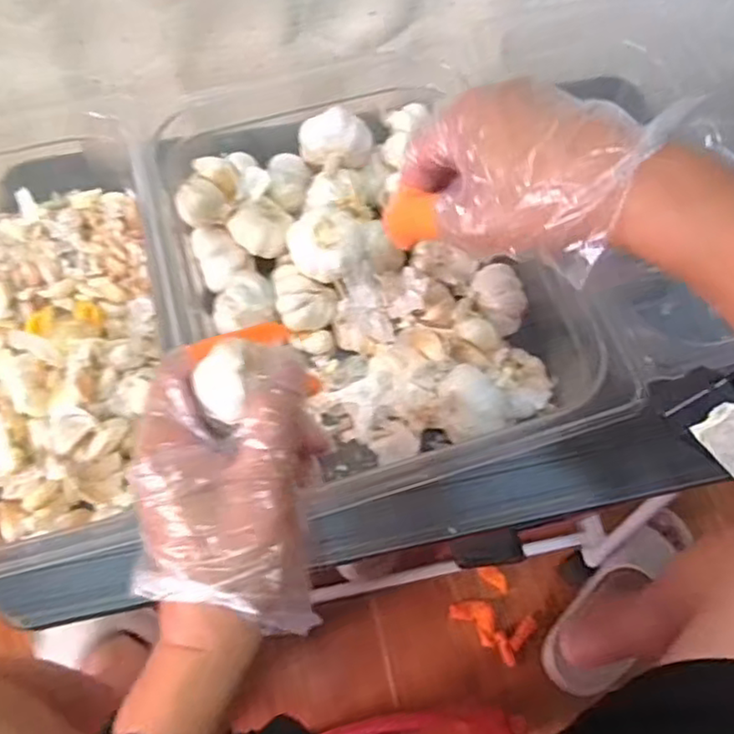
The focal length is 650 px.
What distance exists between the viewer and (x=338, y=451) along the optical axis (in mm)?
463

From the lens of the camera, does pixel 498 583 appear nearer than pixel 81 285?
No

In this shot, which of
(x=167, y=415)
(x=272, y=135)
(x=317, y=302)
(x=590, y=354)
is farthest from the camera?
(x=272, y=135)

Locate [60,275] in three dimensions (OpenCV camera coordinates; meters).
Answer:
(-0.234, -0.070, 0.493)

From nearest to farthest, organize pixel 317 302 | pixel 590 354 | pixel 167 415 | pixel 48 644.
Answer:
pixel 167 415 < pixel 590 354 < pixel 317 302 < pixel 48 644

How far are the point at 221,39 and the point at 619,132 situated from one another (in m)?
0.50

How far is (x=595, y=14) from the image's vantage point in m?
0.67

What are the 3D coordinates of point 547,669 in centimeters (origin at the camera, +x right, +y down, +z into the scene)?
(23.3, 39.0, 83.4)

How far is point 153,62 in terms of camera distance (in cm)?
64.0

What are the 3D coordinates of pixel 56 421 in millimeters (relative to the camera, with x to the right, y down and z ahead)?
(-206, 36, 427)

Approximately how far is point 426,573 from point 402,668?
168mm

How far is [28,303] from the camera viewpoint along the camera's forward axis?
48.7cm

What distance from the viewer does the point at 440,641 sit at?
2.833 feet

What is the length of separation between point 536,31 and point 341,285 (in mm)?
404

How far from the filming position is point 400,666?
0.86 metres

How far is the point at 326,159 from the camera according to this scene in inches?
19.34

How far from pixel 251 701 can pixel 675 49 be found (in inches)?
36.40

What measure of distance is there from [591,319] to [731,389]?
0.480 ft

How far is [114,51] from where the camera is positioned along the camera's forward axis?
626 mm

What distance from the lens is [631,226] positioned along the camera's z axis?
0.26m

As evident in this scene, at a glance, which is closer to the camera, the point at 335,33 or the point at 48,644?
the point at 335,33

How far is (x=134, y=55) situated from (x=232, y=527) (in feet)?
1.78

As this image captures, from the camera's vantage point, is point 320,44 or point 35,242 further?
point 320,44
